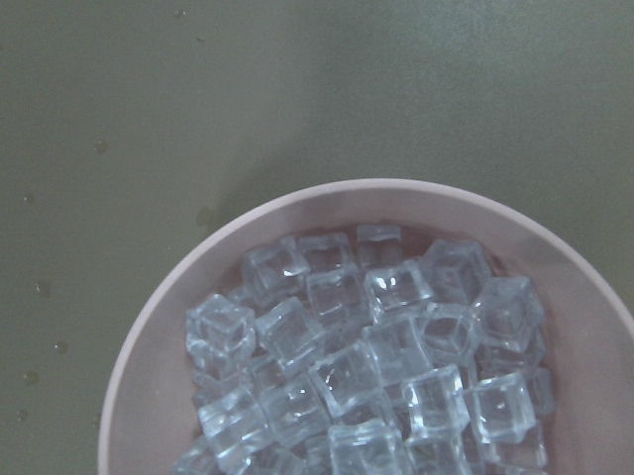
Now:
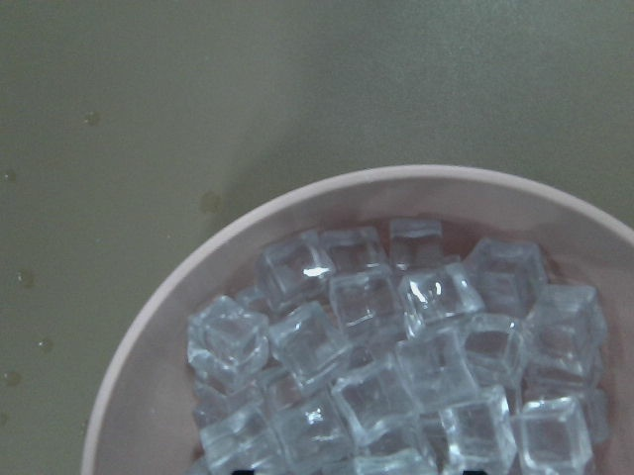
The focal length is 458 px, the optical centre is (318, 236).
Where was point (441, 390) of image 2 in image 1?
[401, 368]
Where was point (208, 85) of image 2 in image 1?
[202, 115]
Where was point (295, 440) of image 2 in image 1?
[280, 416]
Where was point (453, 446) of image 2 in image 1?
[416, 418]
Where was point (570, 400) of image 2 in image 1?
[514, 375]
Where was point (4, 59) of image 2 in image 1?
[23, 97]
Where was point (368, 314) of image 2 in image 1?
[338, 305]
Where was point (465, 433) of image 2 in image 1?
[425, 407]
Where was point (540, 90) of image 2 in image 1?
[490, 112]
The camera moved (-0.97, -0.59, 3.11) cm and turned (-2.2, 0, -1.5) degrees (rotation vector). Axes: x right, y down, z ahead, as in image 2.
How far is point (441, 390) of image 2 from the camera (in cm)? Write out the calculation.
In image 1: (401, 368)
Lens distortion: small
Without the rotation = (401, 368) rotated by (2.2, 0, 1.5) degrees = (397, 351)
Shift in x = 397 - 441 = -44 px
Pixels from centre = 397 - 318 = 79 px
Depth = (focal length * move right - pixels from centre * move ahead) / shift = (458 * (-0.97) - 79 * 3.11) / (-44) = (-444.26 - 245.69) / (-44) = -689.95 / (-44) = 15.7 cm
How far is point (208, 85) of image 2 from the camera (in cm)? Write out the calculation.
In image 1: (202, 115)
Lens distortion: small
Without the rotation = (202, 115) rotated by (2.2, 0, 1.5) degrees = (204, 93)
Shift in y = 93 - 85 = 8 px, too small to triangulate
Estimated depth ≈ 22.8 cm
